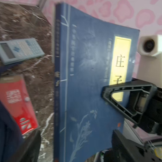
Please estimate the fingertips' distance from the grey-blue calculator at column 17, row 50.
About 0.371 metres.

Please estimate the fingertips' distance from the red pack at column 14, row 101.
About 0.270 metres.

